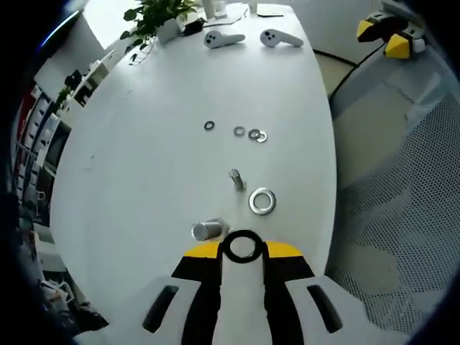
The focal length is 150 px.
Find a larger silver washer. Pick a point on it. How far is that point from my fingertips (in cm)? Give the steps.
Where the fingertips would meet: pixel (236, 233), depth ≈ 12.4 cm
Larger silver washer: pixel (262, 190), depth ≈ 20.8 cm
Forward = object depth - fingertip depth = 20.8 - 12.4 = 8.4 cm
Right of the fingertips ≈ 3.4 cm
Down from the fingertips ≈ -2.9 cm
Total distance = √(forward² + right² + down²) = √(8.4² + 3.4² + (-2.9)²) = 9.5 cm
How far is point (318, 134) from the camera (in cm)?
22.5
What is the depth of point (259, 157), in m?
0.224
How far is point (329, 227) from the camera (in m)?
0.180
